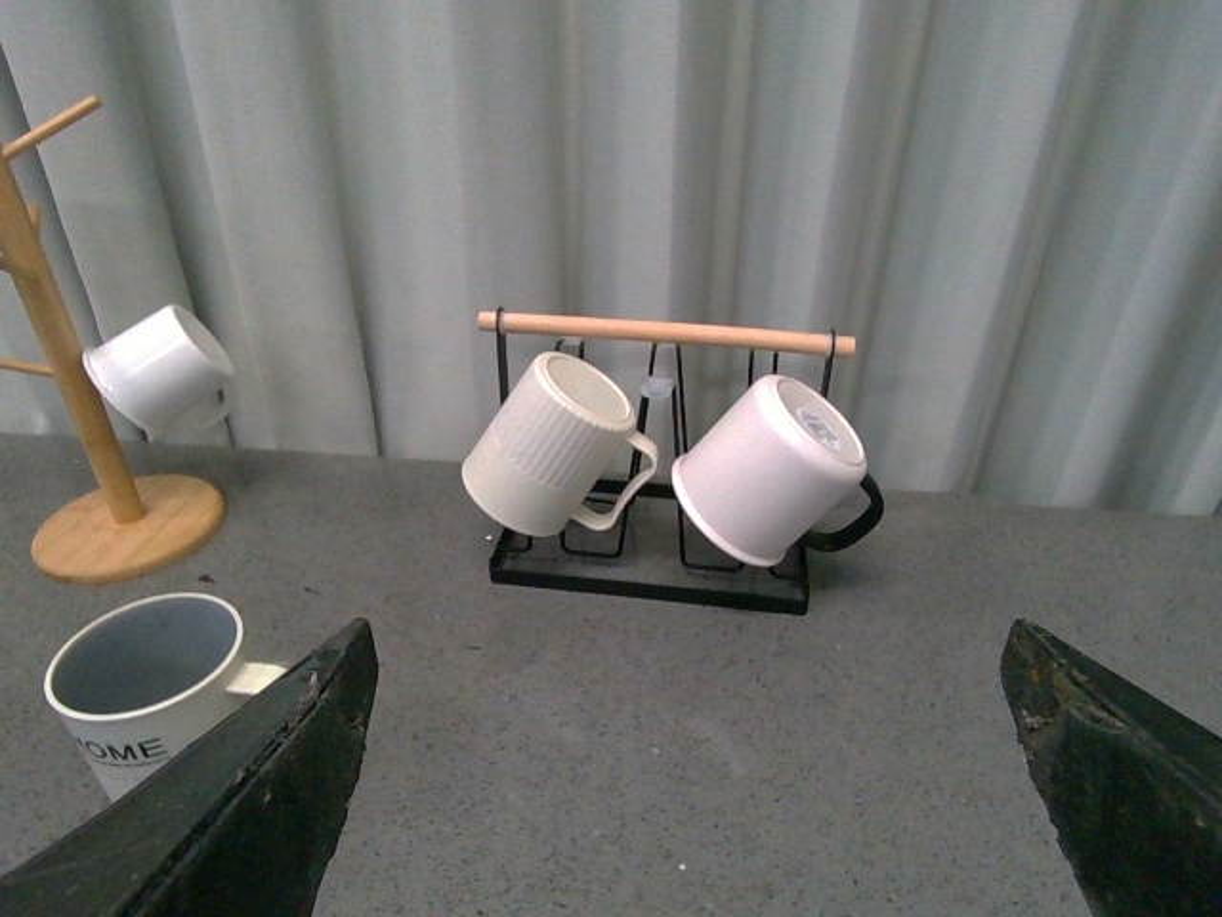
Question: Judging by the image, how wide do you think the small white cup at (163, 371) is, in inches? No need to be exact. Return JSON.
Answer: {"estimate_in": 3}

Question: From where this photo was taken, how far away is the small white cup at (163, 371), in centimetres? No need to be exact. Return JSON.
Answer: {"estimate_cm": 52}

